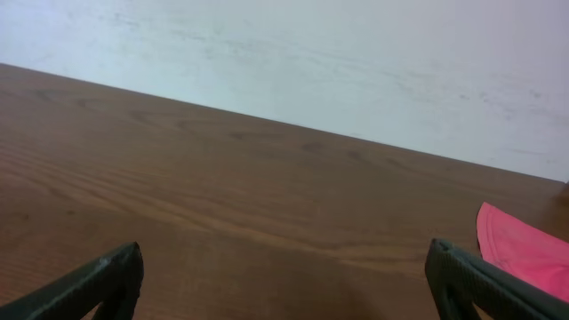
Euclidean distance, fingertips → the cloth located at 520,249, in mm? Roughly 438 millimetres.
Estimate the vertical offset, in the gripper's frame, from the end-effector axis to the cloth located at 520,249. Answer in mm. Down by 198 millimetres.
